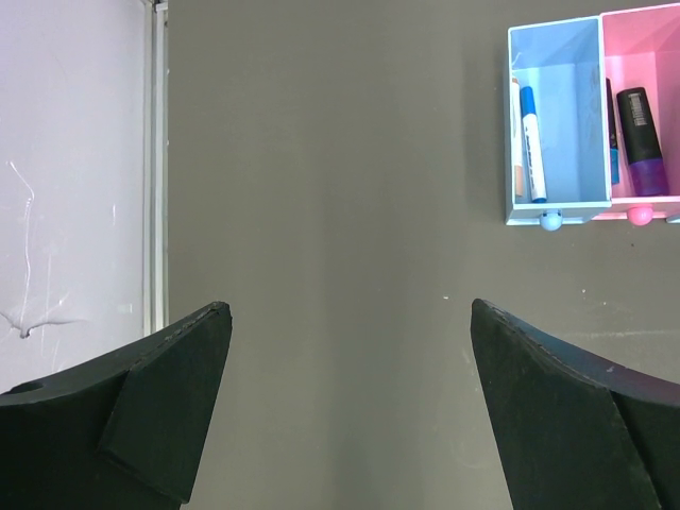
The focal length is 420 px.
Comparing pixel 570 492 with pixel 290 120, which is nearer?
pixel 570 492

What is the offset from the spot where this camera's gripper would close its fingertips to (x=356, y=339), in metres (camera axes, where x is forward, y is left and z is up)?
(0.289, -0.011, -0.069)

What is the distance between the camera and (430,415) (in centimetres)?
41.5

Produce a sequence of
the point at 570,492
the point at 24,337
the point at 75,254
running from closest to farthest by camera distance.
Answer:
the point at 570,492
the point at 24,337
the point at 75,254

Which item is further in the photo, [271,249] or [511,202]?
[271,249]

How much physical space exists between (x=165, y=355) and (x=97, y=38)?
56.5 centimetres

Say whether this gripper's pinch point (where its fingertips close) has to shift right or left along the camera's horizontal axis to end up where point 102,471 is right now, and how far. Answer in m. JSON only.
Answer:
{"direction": "left", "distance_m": 0.045}

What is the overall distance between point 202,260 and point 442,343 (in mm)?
286

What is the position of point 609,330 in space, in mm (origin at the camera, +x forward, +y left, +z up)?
(390, -251, -71)

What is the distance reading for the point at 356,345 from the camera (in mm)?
438

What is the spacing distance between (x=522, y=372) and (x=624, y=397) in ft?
0.126

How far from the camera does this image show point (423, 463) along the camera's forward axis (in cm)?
41.3

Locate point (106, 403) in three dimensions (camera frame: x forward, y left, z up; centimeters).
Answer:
(7.5, 4.4, -2.7)

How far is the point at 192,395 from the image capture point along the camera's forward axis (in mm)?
115

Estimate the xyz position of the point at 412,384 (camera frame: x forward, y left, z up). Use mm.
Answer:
(422, -69, -131)

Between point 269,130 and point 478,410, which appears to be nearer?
point 478,410

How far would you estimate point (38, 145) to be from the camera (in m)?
0.422

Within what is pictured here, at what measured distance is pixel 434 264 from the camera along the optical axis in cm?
43.0

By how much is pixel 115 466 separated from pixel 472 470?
40.2cm

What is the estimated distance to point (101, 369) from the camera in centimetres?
8.6

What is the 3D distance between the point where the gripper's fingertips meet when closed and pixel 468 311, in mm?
298

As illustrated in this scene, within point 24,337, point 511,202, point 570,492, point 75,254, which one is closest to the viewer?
point 570,492

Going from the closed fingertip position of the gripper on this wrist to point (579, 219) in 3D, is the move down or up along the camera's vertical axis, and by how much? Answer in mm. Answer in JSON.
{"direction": "up", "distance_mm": 53}

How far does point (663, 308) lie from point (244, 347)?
0.420m

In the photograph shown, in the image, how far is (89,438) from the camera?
2.78 inches

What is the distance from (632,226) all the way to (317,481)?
406 millimetres

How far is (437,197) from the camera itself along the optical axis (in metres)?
0.436
